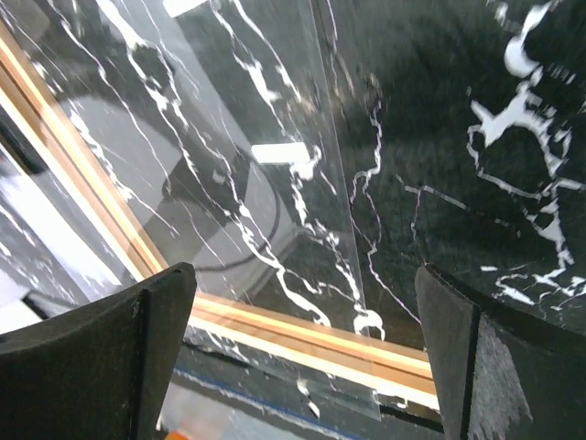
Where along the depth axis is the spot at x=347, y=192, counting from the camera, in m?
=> 0.168
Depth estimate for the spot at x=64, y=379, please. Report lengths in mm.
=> 76
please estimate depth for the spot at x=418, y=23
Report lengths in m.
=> 0.111
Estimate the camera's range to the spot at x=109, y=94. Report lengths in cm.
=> 21.6
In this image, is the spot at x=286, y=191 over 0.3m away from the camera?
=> no
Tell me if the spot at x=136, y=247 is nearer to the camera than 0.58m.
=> yes
